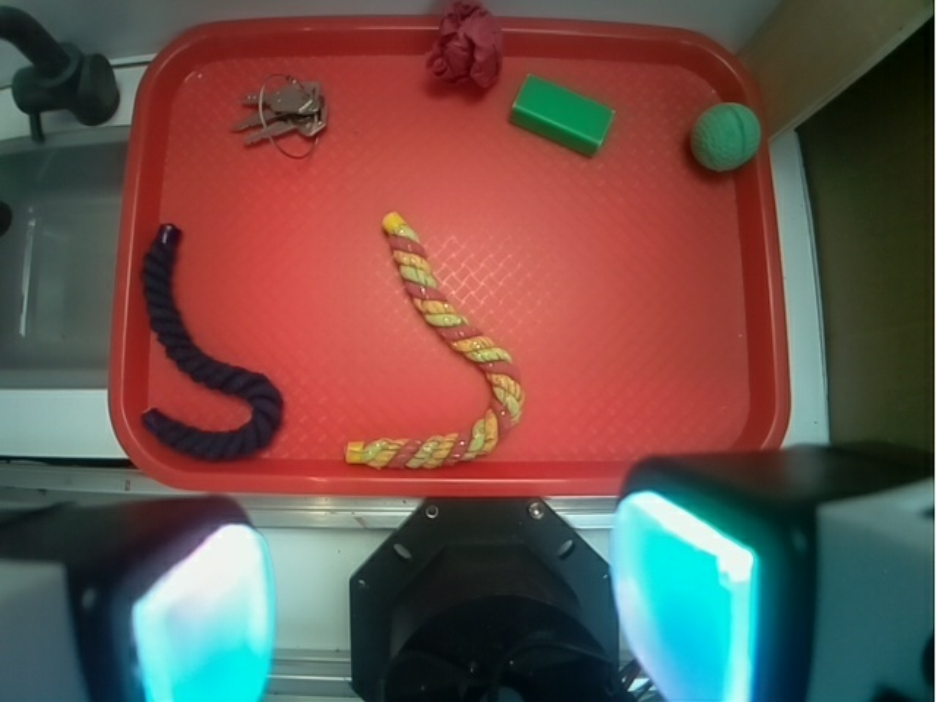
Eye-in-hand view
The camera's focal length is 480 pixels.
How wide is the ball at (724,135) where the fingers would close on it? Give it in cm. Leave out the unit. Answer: 4
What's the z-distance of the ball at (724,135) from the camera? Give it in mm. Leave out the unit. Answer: 290
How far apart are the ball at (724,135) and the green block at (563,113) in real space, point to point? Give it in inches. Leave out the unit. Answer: 4
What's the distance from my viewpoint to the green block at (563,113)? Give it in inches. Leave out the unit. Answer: 12
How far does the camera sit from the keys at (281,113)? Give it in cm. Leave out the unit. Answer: 31
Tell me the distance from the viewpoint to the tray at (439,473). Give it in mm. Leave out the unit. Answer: 285
